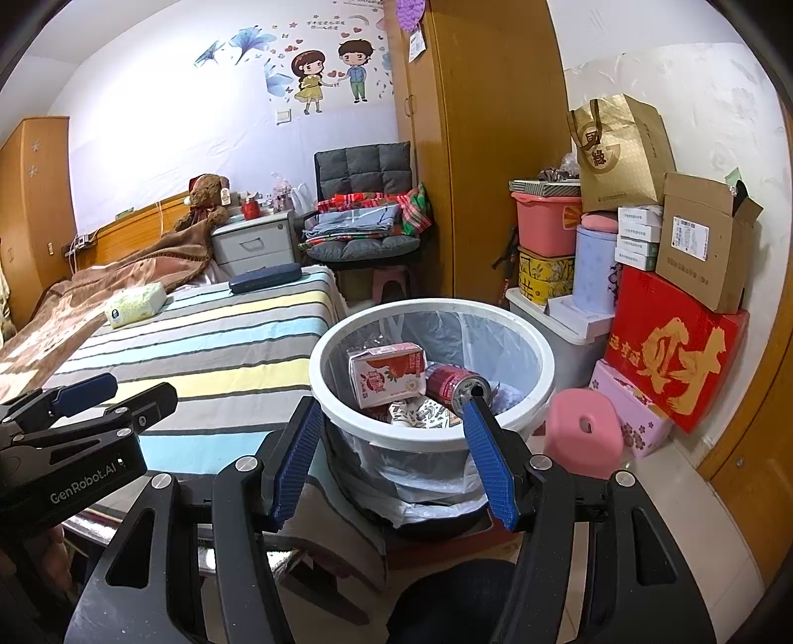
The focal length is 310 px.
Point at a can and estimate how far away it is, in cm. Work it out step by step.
Pixel: (450, 385)
Edge pixels: (444, 406), (467, 370)
Apparent span = sqrt((467 - 444)^2 + (406 - 370)^2) = 43 px
True span: about 4.2 cm
Distance from the camera = focal length * true span / apparent span = 310 * 4.2 / 43 = 30.3 cm
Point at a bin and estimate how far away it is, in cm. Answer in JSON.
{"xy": [409, 475], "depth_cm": 22.6}
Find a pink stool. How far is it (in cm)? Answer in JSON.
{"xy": [582, 423], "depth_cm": 58.2}
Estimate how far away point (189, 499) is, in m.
0.061
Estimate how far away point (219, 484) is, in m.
0.064
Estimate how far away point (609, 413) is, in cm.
56.9
